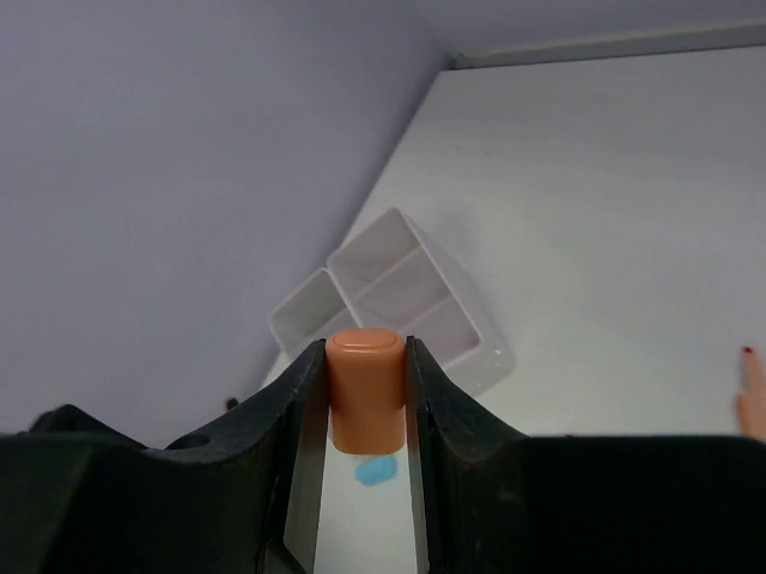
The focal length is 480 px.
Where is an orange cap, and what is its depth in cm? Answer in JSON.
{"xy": [365, 358], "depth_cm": 13.2}
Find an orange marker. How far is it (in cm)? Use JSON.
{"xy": [746, 419], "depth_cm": 31.6}
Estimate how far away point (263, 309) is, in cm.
70.0
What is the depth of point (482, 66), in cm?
71.5
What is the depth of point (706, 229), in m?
0.391
